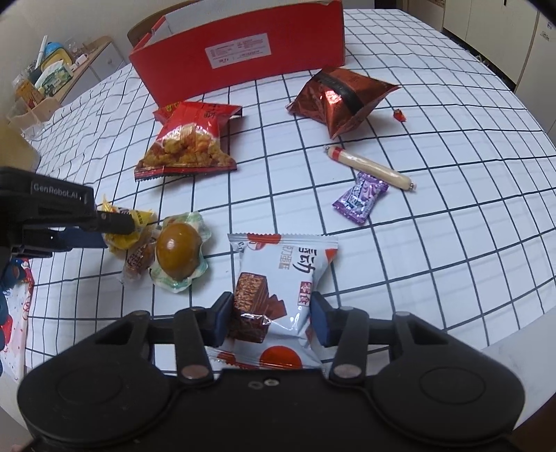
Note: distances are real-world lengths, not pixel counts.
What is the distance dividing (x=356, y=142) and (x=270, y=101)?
12.3 centimetres

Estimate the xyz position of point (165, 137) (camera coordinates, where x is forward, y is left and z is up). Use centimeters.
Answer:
(21.2, 9.9, 9.2)

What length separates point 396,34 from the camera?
1.094ft

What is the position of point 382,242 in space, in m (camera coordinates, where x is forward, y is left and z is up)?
(0.189, -0.085, -0.005)

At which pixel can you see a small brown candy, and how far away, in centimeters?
[137, 259], 20.9 centimeters

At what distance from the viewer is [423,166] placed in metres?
0.209

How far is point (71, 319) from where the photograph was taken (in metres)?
0.211

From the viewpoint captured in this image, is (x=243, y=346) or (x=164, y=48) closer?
(x=243, y=346)

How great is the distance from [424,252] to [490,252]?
0.069 meters

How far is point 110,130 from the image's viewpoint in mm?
343

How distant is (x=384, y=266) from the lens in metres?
0.181

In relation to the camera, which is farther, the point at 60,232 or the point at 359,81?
the point at 359,81

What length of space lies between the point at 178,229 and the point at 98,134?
1.071 ft

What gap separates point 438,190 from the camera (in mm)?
196

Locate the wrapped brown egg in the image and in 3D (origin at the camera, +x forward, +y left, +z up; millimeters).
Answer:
(179, 252), at (189, 72, -12)

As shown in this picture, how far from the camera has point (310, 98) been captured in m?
0.234

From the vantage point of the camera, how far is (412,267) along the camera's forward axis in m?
0.175

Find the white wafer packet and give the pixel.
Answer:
(281, 277)

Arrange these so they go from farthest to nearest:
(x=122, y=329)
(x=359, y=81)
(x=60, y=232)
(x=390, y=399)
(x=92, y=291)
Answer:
(x=92, y=291) → (x=359, y=81) → (x=60, y=232) → (x=122, y=329) → (x=390, y=399)

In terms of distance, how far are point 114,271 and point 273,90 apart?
283 mm
